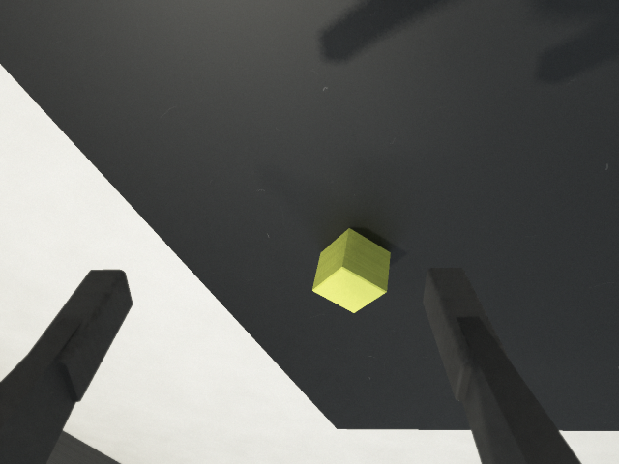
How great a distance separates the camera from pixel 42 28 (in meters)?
0.215

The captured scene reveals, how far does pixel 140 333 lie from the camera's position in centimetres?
41.9

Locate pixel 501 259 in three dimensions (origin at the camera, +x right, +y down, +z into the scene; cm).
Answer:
(10.9, 1.6, 26.8)

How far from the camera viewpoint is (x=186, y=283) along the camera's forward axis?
0.347m

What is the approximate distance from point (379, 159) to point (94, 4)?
14.5 centimetres

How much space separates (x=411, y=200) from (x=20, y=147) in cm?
22.7

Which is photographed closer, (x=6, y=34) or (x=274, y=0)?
(x=274, y=0)

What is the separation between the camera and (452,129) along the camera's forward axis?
0.213 meters

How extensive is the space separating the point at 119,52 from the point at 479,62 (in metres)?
0.159

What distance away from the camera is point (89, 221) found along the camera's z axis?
0.315 meters

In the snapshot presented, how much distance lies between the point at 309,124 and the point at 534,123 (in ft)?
0.328

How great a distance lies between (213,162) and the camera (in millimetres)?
255

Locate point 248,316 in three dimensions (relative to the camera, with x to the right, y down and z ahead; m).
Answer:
(-0.048, 0.066, 0.364)

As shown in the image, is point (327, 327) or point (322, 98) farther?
point (327, 327)

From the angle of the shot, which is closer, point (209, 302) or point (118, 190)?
point (118, 190)

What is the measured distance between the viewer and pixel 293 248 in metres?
0.295

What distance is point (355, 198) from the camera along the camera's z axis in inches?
10.04
